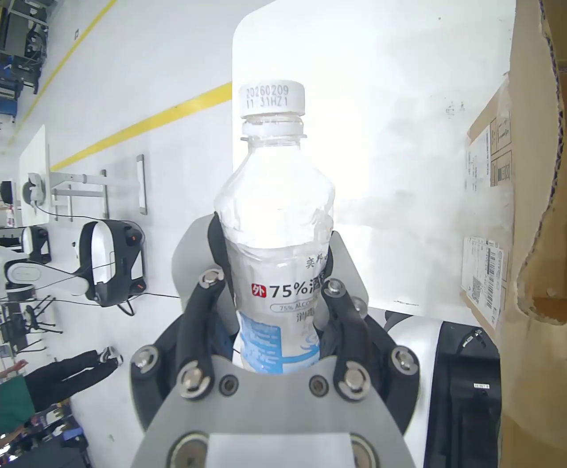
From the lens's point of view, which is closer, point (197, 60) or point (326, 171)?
point (326, 171)

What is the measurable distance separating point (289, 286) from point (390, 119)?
0.347 m

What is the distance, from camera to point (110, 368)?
7.200ft

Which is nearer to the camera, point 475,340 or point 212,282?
point 212,282

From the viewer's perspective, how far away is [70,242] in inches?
103.58

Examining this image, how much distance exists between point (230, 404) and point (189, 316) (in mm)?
35

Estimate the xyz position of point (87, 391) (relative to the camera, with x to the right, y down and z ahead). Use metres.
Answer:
(-2.757, 2.291, 2.809)

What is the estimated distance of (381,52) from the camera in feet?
1.039

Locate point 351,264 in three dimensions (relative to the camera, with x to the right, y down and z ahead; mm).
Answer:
(39, 15, 109)

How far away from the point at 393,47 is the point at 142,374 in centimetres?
47.2

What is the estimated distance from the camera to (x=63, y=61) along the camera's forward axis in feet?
7.973

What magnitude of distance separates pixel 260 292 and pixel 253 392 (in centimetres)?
5.2

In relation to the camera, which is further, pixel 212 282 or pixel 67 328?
pixel 67 328

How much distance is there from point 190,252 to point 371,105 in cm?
37.3

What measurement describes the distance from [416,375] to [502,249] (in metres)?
0.177

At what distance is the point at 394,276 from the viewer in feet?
1.126

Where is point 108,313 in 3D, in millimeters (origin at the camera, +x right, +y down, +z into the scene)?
(-1817, 845, 2194)

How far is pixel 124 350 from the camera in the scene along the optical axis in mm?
2099

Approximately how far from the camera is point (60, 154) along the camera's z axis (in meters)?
2.573

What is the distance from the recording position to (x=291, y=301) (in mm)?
107

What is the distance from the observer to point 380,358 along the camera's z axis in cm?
7.3

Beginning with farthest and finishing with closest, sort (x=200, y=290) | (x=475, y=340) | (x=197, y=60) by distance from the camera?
(x=197, y=60)
(x=475, y=340)
(x=200, y=290)

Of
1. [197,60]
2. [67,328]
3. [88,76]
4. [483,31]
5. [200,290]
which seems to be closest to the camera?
[200,290]
